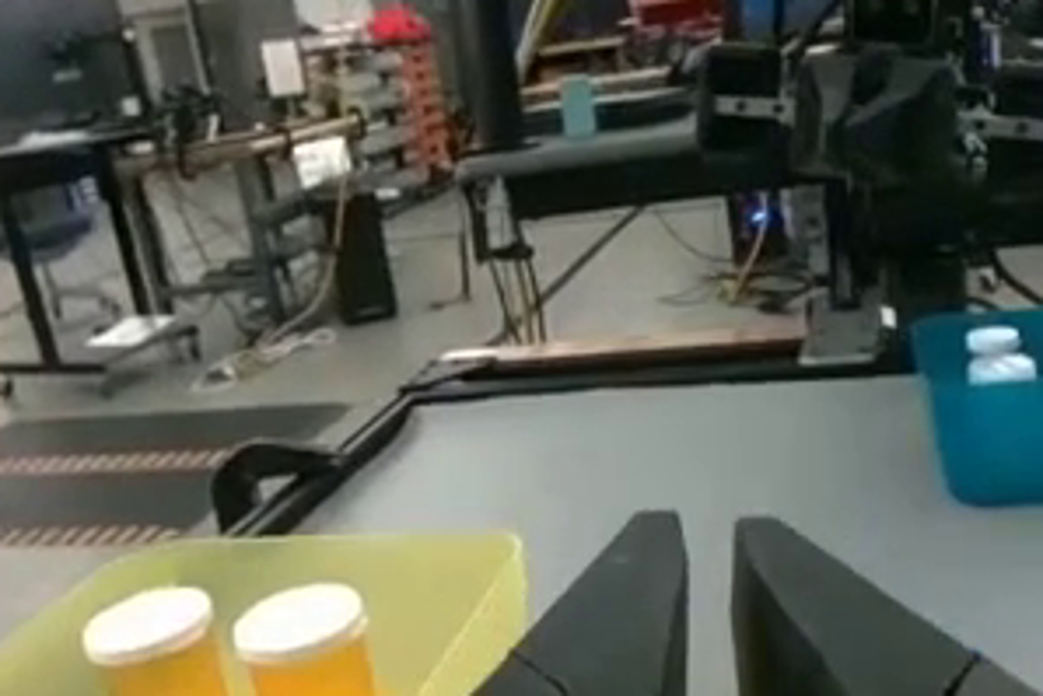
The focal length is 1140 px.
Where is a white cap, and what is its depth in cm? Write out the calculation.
Position in the image: (306, 620)
Opposite edges: (237, 644), (363, 602)
Span in pixels = sqrt((363 - 237)^2 + (644 - 602)^2) = 133 px
Real span ≈ 4.9 cm
Depth = focal length * real span / span in pixels = 1140 * 4.9 / 133 = 42.0 cm
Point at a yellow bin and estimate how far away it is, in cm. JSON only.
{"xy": [439, 582], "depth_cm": 48.9}
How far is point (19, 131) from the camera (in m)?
3.842
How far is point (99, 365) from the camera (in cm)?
387.4
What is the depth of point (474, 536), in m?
0.478
